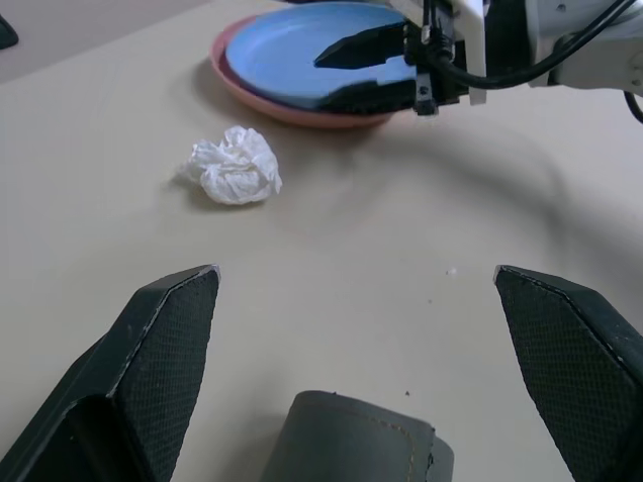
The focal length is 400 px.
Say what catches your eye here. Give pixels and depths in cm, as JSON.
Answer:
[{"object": "salmon pink plate", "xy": [290, 106], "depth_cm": 30.9}]

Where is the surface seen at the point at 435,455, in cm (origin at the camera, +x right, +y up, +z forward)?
(4.0, -7.6, 13.8)

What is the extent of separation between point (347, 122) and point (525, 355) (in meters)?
0.260

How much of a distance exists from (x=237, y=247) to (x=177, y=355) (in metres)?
0.165

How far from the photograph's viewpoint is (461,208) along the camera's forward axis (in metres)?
0.282

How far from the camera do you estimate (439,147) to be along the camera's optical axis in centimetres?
33.6

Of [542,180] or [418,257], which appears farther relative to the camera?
[542,180]

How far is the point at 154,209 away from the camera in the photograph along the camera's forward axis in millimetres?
253

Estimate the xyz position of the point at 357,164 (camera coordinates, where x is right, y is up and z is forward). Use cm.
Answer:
(2.7, 5.9, 30.7)

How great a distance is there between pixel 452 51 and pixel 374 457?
0.651 feet

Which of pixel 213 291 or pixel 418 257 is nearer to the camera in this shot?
pixel 213 291

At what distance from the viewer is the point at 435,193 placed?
0.955 feet

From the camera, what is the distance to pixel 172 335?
0.073 metres

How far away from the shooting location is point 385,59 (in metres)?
0.304

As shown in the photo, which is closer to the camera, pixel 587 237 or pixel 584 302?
pixel 584 302

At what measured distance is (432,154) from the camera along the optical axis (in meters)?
0.328

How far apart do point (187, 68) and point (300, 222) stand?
0.832 ft

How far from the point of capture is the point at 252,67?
37.4 centimetres
